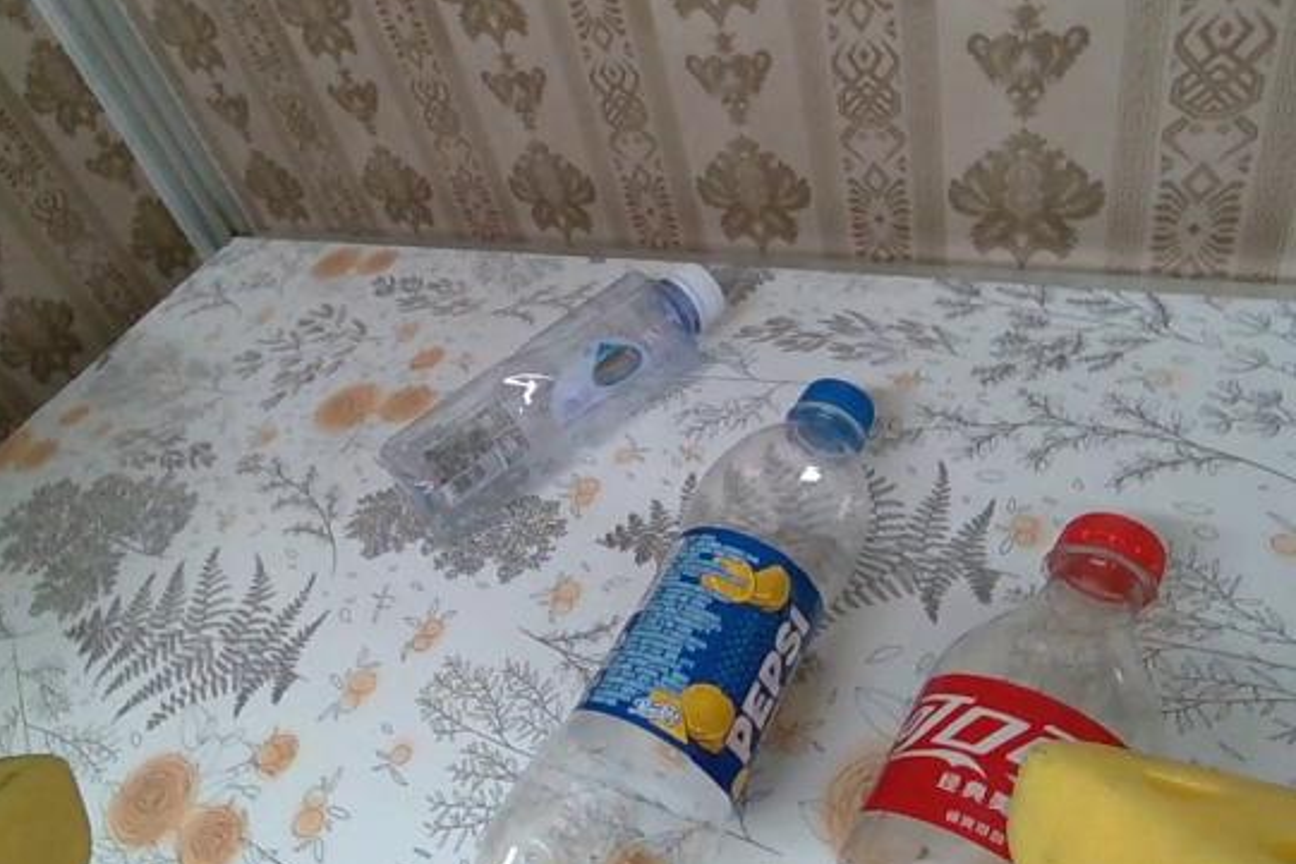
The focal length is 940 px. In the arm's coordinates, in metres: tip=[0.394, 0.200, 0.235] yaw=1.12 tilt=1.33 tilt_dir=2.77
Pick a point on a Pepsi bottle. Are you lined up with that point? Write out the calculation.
Pepsi bottle: pixel (710, 690)
Where the gripper would land if lowered vertically: below the picture
Gap right in the picture ~ 0.002 m
Gap up in the picture ~ 0.118 m
Picture right, in the arm's axes = (cos(yaw), sin(yaw)) = (cos(1.12), sin(1.12)) = (0.436, 0.900)
Picture up, in the arm's axes = (-sin(yaw), cos(yaw)) = (-0.900, 0.436)
Move = gap right * picture right + gap up * picture up = 0.002 * (0.436, 0.900) + 0.118 * (-0.900, 0.436) = (-0.105, 0.053) m
Goal = tip + move = (0.394, 0.200) + (-0.105, 0.053) = (0.289, 0.253) m
Distance to move = sqrt((-0.105)**2 + 0.053**2) = 0.118 m
Lined up (within 0.02 m)? 0.118 >= 0.02, so no
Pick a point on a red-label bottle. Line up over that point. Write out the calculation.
Red-label bottle: pixel (973, 774)
Where the gripper would land if lowered vertically: below the picture
Gap right in the picture ~ 0.063 m
Gap up in the picture ~ 0.074 m
Picture right, in the arm's axes = (cos(yaw), sin(yaw)) = (cos(1.12), sin(1.12)) = (0.436, 0.900)
Picture up, in the arm's axes = (-sin(yaw), cos(yaw)) = (-0.900, 0.436)
Move = gap right * picture right + gap up * picture up = 0.063 * (0.436, 0.900) + 0.074 * (-0.900, 0.436) = (-0.039, 0.089) m
Goal = tip + move = (0.394, 0.200) + (-0.039, 0.089) = (0.355, 0.289) m
Distance to move = sqrt((-0.039)**2 + 0.089**2) = 0.097 m
Lined up to begin with (within 0.02 m)? 0.097 >= 0.02, so no
